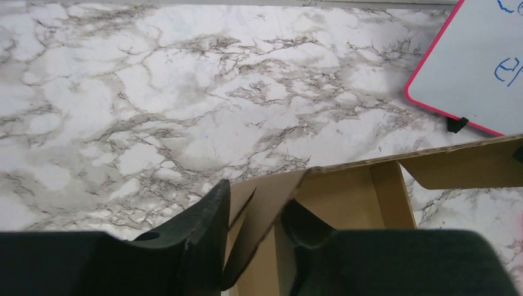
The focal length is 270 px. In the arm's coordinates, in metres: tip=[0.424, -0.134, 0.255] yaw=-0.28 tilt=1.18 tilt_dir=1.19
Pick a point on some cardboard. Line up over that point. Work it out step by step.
Cardboard: pixel (353, 193)
Where the gripper would land: (215, 214)
Gap right in the image ~ 0.201 m
Gap up in the image ~ 0.030 m
Image right, in the arm's axes = (cos(yaw), sin(yaw)) = (cos(-0.28), sin(-0.28)) = (0.961, -0.276)
Image up, in the arm's axes = (-sin(yaw), cos(yaw)) = (0.276, 0.961)
Move = gap right * image right + gap up * image up = 0.201 * (0.961, -0.276) + 0.030 * (0.276, 0.961) = (0.201, -0.027) m
New position = tip + move = (0.424, -0.134) + (0.201, -0.027) = (0.625, -0.161) m
Distance to move = sqrt(0.201**2 + (-0.027)**2) = 0.203 m
Lined up before moving (within 0.02 m)? 0.203 >= 0.02, so no
